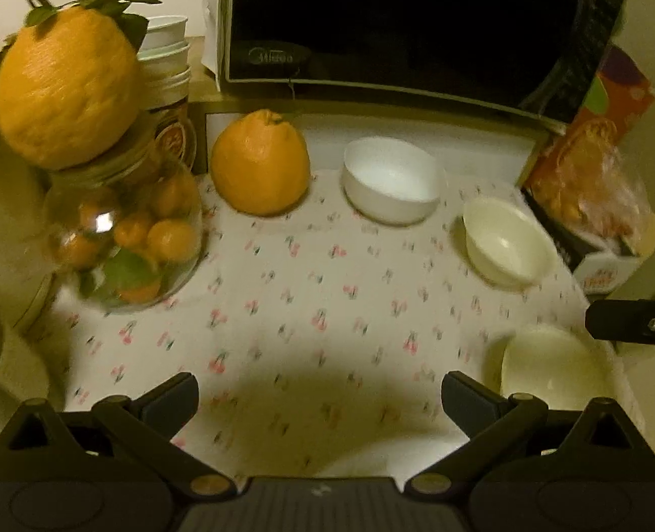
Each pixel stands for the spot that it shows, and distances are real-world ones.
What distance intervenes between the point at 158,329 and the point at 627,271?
2.883ft

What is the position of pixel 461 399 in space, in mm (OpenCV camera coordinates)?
(45, 44, 114)

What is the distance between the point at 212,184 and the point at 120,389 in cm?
23.1

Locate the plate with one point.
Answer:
(363,460)

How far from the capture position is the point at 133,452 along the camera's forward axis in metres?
0.07

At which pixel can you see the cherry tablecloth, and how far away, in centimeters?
[322,298], 31.1 centimeters

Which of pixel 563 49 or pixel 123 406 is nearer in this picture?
pixel 123 406

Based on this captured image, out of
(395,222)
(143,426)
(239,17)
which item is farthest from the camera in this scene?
(395,222)

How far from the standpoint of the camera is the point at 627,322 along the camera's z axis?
137 mm

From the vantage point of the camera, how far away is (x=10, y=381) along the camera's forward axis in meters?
0.15

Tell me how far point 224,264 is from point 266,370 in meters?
0.10

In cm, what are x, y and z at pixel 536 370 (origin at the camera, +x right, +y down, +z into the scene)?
(18.3, 8.8, 28.1)

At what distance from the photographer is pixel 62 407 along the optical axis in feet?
0.67

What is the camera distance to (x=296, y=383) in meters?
0.26

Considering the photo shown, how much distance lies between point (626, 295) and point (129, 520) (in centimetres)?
97.2

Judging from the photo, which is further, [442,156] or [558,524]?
[442,156]

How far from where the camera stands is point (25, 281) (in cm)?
21.2

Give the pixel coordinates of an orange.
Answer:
(260, 162)

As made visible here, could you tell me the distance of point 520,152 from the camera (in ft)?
1.64

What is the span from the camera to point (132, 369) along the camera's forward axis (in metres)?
0.24
